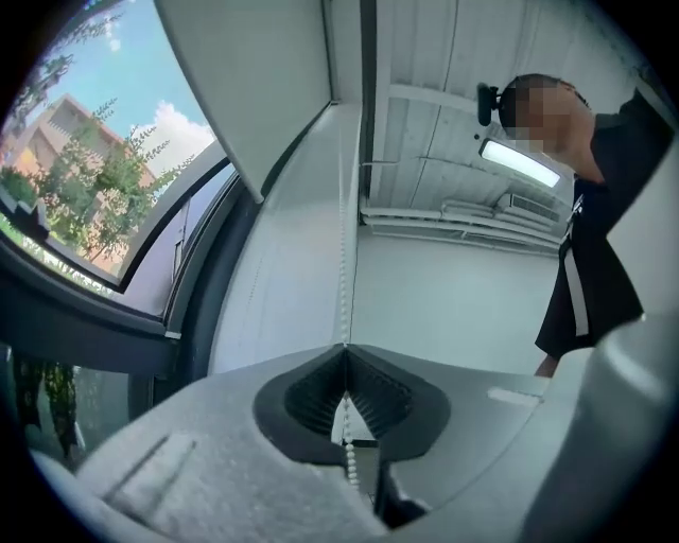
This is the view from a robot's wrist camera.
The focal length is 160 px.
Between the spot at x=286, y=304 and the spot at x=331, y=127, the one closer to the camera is the spot at x=286, y=304.
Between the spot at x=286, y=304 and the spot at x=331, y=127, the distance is 76 centimetres.
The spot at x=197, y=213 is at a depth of 33 centimetres.
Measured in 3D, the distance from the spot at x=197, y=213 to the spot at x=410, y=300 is 189 centimetres.
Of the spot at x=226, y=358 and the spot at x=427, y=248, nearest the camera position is the spot at x=226, y=358.
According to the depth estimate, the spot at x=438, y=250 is 193 centimetres from the camera.
